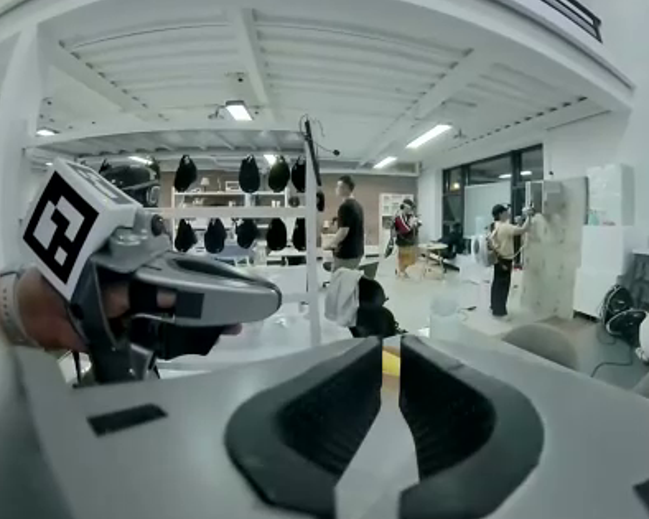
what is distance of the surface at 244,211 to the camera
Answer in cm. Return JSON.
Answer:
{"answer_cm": 125.2}
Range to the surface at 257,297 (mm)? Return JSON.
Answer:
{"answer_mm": 191}
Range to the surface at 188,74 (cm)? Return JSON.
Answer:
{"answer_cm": 214.6}
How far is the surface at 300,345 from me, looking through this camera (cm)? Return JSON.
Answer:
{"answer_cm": 148.9}
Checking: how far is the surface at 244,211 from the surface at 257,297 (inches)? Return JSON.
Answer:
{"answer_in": 45.2}
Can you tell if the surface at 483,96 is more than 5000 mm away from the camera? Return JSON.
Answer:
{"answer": false}
